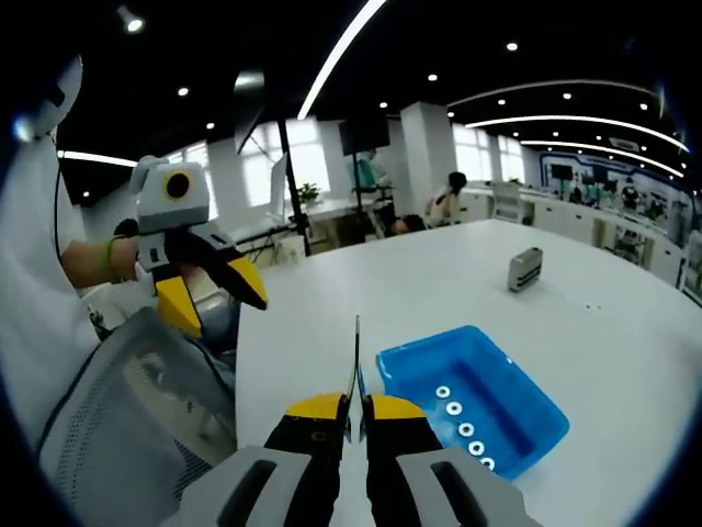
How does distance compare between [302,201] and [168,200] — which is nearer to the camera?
[168,200]

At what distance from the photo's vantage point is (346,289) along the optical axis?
0.49 meters

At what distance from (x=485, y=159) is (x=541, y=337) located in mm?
6078

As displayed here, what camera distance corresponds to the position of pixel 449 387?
0.730 feet

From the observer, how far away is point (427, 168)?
3.55m

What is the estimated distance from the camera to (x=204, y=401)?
0.20 meters

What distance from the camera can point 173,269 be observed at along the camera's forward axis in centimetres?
13.2

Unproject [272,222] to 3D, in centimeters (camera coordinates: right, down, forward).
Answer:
(-32.5, -24.1, 86.8)

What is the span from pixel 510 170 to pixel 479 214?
3.91 m

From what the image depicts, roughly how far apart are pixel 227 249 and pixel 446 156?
14.607ft

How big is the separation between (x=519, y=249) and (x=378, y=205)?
5.631 ft

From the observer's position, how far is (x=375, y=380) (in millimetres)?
255

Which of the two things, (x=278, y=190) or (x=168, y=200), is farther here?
(x=278, y=190)

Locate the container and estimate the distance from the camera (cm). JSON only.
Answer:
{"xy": [516, 405], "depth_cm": 15.4}

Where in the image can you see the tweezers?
(357,363)

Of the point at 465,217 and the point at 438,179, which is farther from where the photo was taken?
the point at 438,179

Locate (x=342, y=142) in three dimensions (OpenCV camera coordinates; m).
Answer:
(-0.101, -1.301, 1.870)

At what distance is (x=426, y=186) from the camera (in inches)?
146.90

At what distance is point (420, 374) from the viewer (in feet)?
0.78
